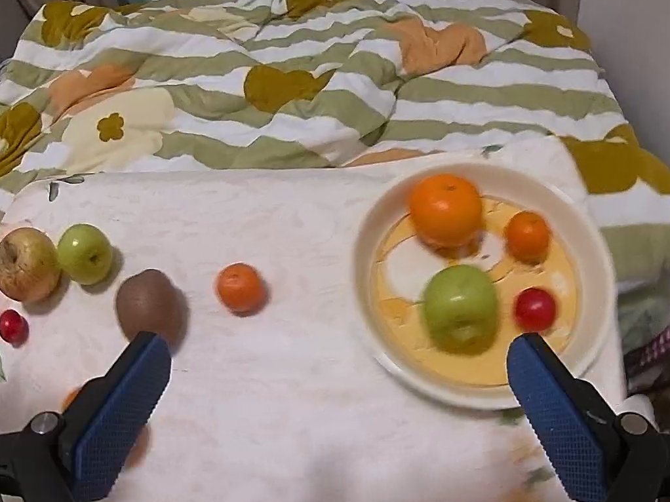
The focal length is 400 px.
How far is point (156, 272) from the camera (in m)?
0.286
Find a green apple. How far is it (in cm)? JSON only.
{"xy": [460, 300], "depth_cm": 23.1}
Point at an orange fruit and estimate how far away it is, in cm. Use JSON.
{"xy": [446, 208], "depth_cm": 27.9}
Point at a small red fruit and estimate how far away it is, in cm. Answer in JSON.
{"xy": [12, 326], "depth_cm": 27.8}
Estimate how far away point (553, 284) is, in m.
0.276
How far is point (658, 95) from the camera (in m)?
0.684
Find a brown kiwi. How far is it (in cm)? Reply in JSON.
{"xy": [151, 303], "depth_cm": 26.6}
